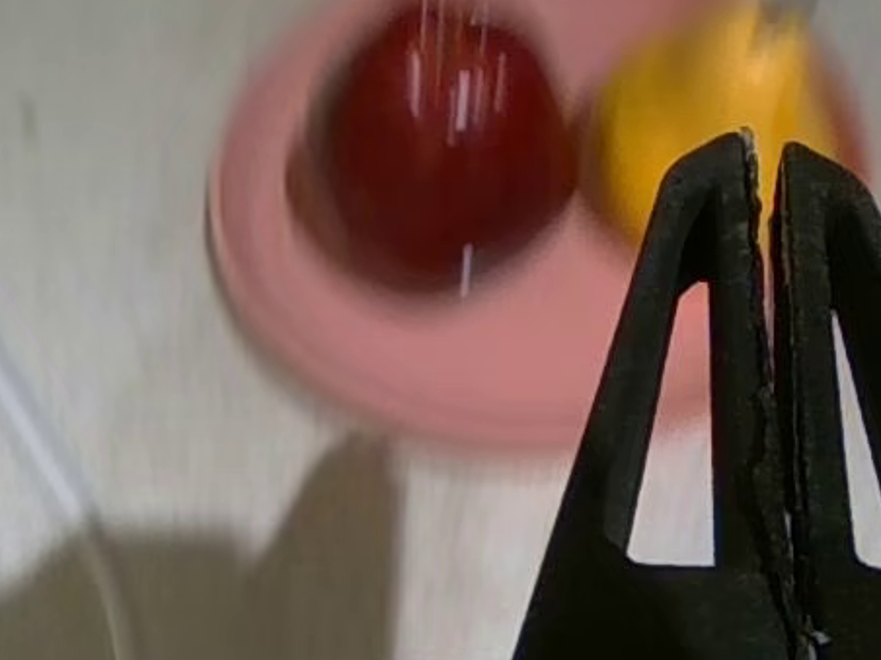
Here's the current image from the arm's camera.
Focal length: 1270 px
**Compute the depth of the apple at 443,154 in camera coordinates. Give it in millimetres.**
Around 329 millimetres

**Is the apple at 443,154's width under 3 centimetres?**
Nope

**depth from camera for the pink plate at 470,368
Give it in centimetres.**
Around 37.4 centimetres

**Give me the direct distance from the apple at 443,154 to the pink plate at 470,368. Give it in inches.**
Around 2.9 inches

